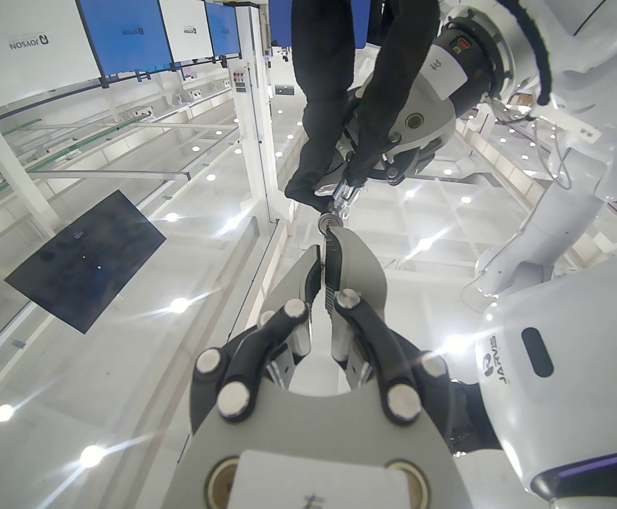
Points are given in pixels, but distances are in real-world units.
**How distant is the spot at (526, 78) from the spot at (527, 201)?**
The distance is about 647.7 centimeters.

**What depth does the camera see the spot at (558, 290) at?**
It's roughly 28.9 centimeters from the lens.

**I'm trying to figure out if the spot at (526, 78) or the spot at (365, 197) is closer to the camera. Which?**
That's the spot at (526, 78).

